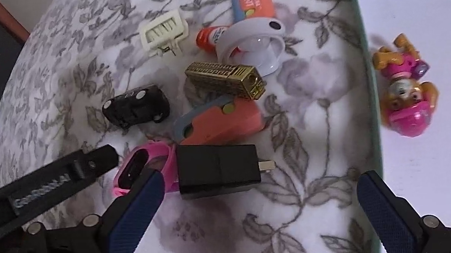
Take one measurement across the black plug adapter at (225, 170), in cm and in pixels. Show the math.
True span: about 3.0 cm
Opposite edges: (225, 145), (225, 193)
Apparent span = 193 - 145 = 48 px
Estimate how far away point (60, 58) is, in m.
0.312
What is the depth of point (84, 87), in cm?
25.6
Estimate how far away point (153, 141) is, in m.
0.199
